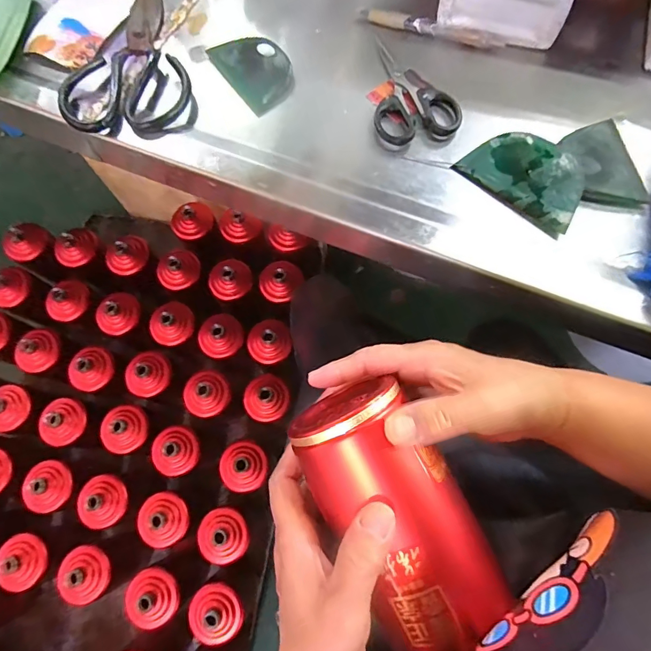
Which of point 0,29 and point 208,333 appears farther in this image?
point 208,333

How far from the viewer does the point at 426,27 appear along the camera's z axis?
1.292ft

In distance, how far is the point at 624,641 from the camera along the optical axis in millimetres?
170

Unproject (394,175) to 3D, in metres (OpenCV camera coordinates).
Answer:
(0.055, -0.121, 0.342)

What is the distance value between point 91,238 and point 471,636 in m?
0.867

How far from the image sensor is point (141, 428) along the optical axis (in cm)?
71.8

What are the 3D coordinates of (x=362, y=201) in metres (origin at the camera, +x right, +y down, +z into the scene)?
(0.028, -0.096, 0.328)

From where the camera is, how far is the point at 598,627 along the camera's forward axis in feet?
0.588

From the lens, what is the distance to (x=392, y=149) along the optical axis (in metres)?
0.354

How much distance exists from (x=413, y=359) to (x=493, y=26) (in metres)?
0.331

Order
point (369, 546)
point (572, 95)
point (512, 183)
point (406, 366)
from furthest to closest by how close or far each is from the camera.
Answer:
point (572, 95)
point (512, 183)
point (406, 366)
point (369, 546)

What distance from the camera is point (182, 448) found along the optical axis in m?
0.685

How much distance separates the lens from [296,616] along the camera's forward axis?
0.222 meters

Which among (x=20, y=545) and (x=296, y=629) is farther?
(x=20, y=545)

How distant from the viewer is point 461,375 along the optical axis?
24.3cm

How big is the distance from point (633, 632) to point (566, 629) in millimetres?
26

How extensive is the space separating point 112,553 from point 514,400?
901mm

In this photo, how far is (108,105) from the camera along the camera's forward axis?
0.366 m

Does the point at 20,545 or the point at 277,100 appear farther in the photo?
the point at 20,545

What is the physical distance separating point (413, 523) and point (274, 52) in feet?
1.306

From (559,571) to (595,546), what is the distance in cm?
2.2

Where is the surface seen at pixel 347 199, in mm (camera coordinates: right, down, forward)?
(17, -98, 329)

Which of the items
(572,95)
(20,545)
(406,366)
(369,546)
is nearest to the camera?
(369,546)
